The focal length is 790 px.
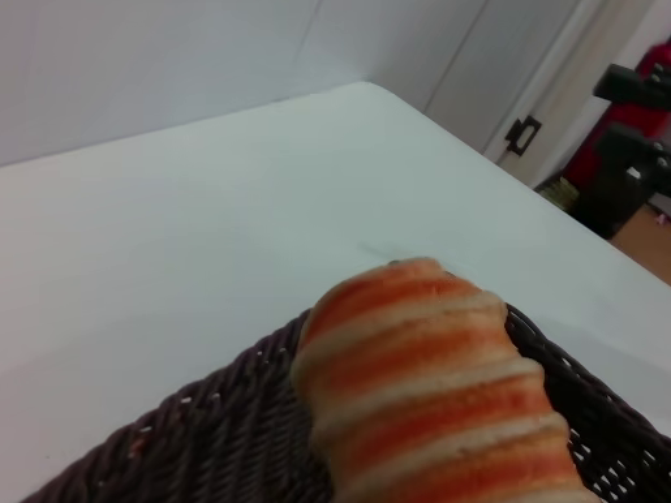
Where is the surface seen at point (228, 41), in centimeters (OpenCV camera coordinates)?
(-7.9, -15.5, 58.4)

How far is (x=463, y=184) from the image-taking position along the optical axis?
76.9 centimetres

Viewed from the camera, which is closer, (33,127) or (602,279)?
(33,127)

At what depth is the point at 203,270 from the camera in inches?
19.55

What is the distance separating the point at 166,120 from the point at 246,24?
9.4 centimetres

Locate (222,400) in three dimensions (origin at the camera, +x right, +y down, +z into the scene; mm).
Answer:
(-42, 55, 293)

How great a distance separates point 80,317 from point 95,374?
39mm

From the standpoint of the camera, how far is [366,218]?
639 millimetres

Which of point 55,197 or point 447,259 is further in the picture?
point 447,259

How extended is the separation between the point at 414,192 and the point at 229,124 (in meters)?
0.18

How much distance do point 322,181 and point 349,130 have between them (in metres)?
0.12

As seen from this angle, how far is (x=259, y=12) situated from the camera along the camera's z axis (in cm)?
59.2

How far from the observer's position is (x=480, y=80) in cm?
119.7

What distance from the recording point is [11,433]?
35.5 cm

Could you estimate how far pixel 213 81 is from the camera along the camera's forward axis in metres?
0.60

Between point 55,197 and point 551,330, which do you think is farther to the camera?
point 551,330

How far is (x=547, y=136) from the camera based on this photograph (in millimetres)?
1734

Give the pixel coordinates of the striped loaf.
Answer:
(435, 416)
